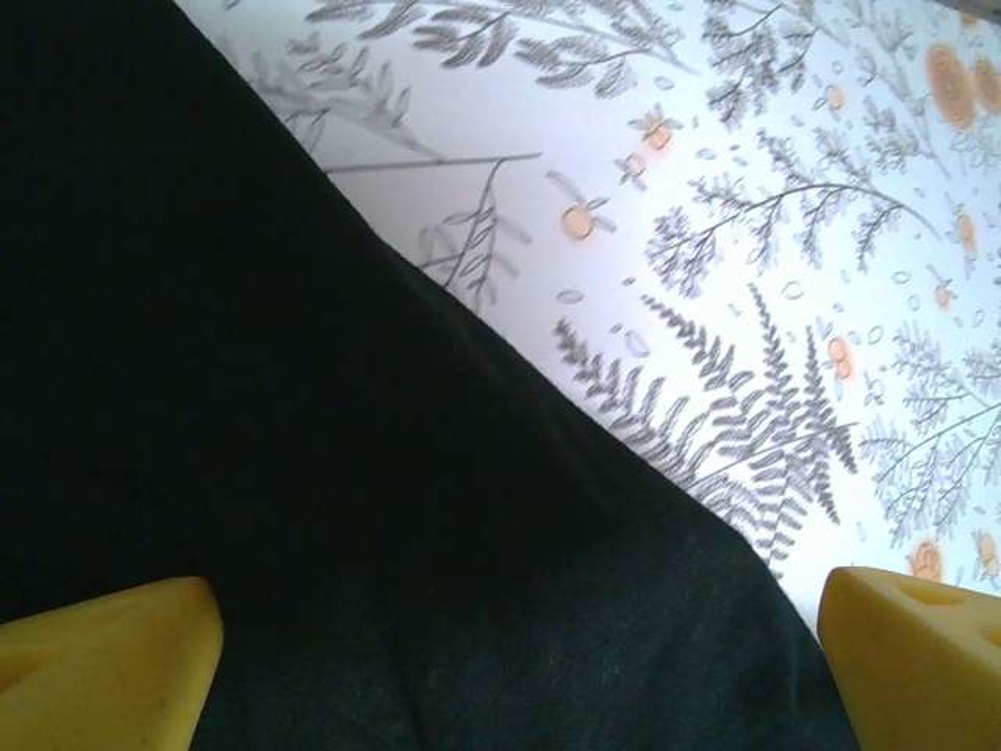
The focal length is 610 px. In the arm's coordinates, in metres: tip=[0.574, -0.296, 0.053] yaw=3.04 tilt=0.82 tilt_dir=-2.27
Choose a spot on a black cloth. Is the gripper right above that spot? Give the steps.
Black cloth: pixel (247, 402)
Spot straight below the gripper: (449, 582)
Offset right in the image ≈ -0.038 m
Offset up in the image ≈ 0.032 m
Image right, in the arm's axes = (cos(yaw), sin(yaw)) = (cos(3.04), sin(3.04)) = (-0.995, 0.101)
Image up, in the arm's axes = (-sin(yaw), cos(yaw)) = (-0.101, -0.995)
Move = offset right × image right + offset up × image up = -0.038 × (-0.995, 0.101) + 0.032 × (-0.101, -0.995) = (0.035, -0.036) m
New position = tip + move = (0.574, -0.296) + (0.035, -0.036) = (0.609, -0.332) m
Distance to move = √(0.035² + (-0.036)²) = 0.050 m
Lined up (within 0.02 m)? 0.050 ≥ 0.02, so no
